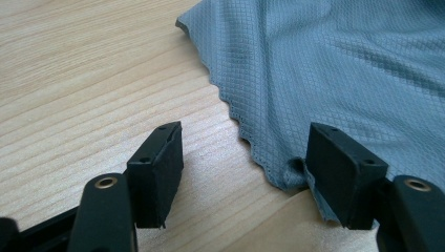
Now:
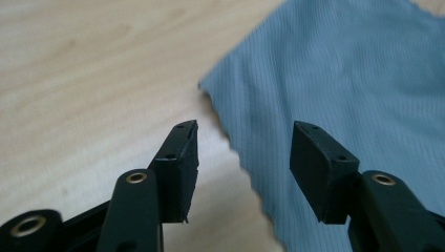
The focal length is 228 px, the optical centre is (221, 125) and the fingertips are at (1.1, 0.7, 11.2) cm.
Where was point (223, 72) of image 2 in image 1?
[202, 7]
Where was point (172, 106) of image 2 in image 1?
[150, 46]
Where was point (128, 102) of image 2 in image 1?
[105, 45]
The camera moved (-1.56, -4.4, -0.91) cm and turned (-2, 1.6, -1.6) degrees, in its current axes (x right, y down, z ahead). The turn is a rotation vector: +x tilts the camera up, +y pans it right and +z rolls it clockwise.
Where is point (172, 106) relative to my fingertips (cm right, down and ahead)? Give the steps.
Match in image 1: (150, 46)
Lens distortion: small
Without the rotation = (150, 46) rotated by (2, -1.6, 1.6) degrees = (144, 34)
Shift in y = 34 - 106 = -72 px
Pixels from centre = 34 - 125 = -91 px
Depth = (focal length * move down - pixels from centre * move ahead) / shift = (228 * (-4.4) - (-91) * (-0.91)) / (-72) = (-1003.2 - 82.81) / (-72) = -1086.01 / (-72) = 15.1 cm
Right of the camera = (x - centre x) * depth / focal length = (172 - 221) * 15.1 / 228 = -3.2 cm
Down from the camera = (y - centre y) * depth / focal length = (106 - 125) * 15.1 / 228 = -1.3 cm
Offset = (right, down, depth) - fingertips = (-3.2, -1.3, 15.1) - (1.1, 0.7, 11.2) = (-4.3, -2.0, 3.9) cm
Between the fingers? no
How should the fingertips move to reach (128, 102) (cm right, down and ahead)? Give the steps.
Match in image 1: (105, 45)
Lens distortion: small
Without the rotation = (105, 45) rotated by (2, -1.6, 1.6) degrees = (98, 31)
Shift in y = 31 - 102 = -71 px
Pixels from centre = 31 - 125 = -94 px
Depth = (focal length * move down - pixels from centre * move ahead) / shift = (228 * (-4.4) - (-94) * (-0.91)) / (-71) = (-1003.2 - 85.54) / (-71) = -1088.74 / (-71) = 15.3 cm
Right of the camera = (x - centre x) * depth / focal length = (128 - 221) * 15.3 / 228 = -6.2 cm
Down from the camera = (y - centre y) * depth / focal length = (102 - 125) * 15.3 / 228 = -1.5 cm
Offset = (right, down, depth) - fingertips = (-6.2, -1.5, 15.3) - (1.1, 0.7, 11.2) = (-7.3, -2.2, 4.1) cm
Between the fingers? no
